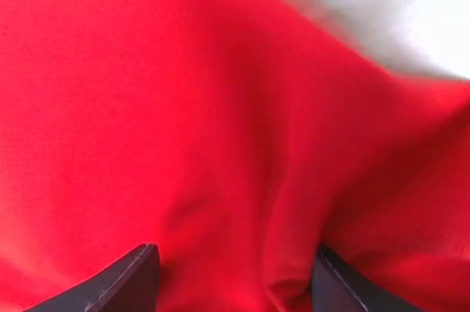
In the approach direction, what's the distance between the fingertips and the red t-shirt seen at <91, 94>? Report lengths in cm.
Around 3.0 centimetres to go.
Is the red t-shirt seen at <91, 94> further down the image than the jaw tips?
No.
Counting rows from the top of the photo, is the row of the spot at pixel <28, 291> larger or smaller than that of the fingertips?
The row number is larger for the spot at pixel <28, 291>.
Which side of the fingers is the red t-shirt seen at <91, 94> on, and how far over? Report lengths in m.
Approximately 0.042 metres to the left.
